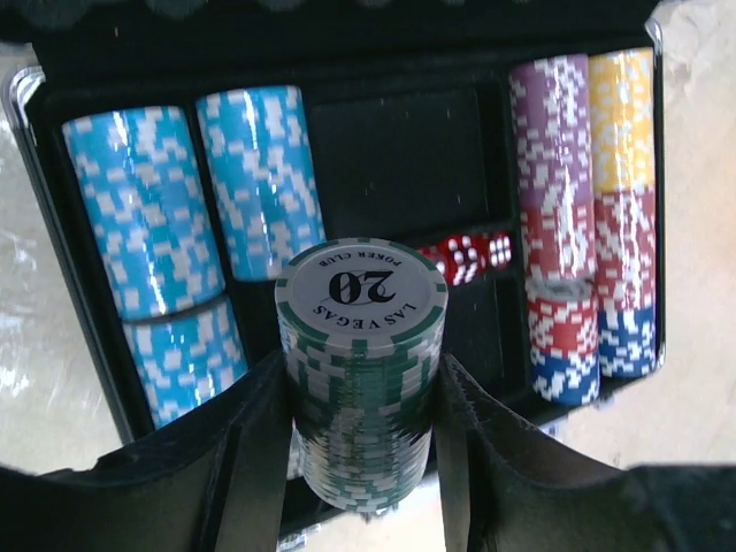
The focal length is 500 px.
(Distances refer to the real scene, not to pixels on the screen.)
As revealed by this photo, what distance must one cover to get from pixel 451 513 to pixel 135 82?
0.161 metres

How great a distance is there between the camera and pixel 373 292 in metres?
0.112

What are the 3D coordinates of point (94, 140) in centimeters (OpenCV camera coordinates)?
(-8.7, -4.3, 16.0)

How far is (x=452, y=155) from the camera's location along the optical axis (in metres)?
0.251

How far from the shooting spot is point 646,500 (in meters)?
0.035

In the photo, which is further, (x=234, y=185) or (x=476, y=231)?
(x=476, y=231)

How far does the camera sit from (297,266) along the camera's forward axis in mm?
117

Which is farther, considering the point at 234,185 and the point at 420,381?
the point at 234,185

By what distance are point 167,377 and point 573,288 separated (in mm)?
195

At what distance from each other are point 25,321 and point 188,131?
0.341 feet

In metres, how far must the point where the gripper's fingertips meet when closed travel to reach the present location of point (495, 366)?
0.159

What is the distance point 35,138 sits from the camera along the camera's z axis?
164 millimetres

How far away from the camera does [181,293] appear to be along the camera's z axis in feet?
0.579

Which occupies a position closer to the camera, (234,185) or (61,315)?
(234,185)

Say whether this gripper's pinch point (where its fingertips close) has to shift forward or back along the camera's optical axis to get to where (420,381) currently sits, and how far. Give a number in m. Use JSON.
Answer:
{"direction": "back", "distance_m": 0.038}

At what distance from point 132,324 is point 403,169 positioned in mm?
138

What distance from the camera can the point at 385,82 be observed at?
0.687 ft

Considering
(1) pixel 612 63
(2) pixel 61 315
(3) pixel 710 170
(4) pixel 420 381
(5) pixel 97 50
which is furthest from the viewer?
(3) pixel 710 170

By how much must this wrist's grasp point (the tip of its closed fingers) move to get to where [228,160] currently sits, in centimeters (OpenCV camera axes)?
(-4.9, -6.7, 3.1)

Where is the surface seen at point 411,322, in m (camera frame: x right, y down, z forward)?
(0.009, 0.010, 0.104)

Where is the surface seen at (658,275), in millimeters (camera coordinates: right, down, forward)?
(173, 0, 284)

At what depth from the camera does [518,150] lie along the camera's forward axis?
0.240 metres

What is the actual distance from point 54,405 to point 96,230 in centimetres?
8.9

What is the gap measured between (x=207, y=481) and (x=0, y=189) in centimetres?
17.7

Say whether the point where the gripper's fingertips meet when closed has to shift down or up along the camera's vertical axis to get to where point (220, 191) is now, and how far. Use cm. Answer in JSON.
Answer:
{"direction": "up", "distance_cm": 5.7}

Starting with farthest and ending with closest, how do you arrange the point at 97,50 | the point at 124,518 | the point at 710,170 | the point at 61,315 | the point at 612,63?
1. the point at 710,170
2. the point at 612,63
3. the point at 61,315
4. the point at 97,50
5. the point at 124,518

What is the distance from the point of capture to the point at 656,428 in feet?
1.200
